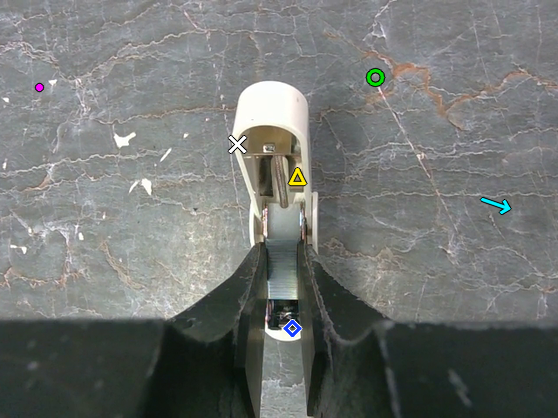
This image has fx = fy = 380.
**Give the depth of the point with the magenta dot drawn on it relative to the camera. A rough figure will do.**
19 cm.

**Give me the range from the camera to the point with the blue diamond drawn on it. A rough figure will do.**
17 cm.

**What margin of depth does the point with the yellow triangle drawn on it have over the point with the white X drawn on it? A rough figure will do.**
2 cm.

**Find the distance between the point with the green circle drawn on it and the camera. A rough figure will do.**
17 cm.

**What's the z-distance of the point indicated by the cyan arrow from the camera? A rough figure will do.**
16 cm.

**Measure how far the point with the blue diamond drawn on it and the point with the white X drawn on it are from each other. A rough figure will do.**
9 cm.

